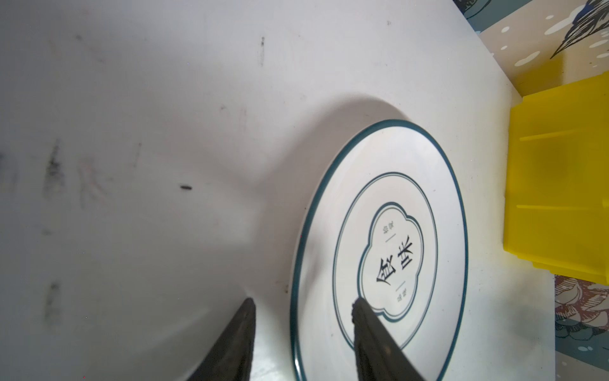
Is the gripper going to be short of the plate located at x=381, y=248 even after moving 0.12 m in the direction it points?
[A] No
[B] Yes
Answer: [A]
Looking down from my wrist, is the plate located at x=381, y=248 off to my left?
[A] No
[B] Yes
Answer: [A]
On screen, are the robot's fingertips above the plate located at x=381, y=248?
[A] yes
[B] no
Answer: [B]
